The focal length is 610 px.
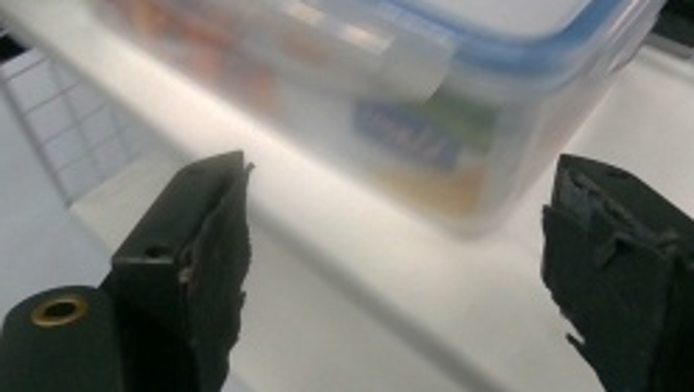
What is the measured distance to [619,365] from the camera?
7.9 cm

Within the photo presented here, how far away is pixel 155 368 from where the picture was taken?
0.239 ft

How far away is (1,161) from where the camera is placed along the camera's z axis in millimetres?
462

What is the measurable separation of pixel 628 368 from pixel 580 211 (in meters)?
0.02

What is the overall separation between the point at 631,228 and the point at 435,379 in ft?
0.90

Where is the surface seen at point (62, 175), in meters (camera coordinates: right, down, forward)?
(-0.214, -0.016, 0.453)

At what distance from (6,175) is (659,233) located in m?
0.48

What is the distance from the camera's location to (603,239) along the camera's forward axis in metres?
0.08

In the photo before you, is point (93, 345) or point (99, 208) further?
point (99, 208)

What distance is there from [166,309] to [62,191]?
0.41 meters

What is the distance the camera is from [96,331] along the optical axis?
61 mm

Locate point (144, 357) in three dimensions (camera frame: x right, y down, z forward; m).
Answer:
(-0.024, 0.019, 0.072)

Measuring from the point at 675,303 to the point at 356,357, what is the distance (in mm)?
287

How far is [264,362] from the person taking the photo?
1.130 ft

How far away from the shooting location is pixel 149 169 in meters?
0.43

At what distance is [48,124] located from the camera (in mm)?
489

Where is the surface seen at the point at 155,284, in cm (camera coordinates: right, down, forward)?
(-2.1, 1.0, 6.8)

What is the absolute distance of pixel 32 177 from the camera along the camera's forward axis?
451mm
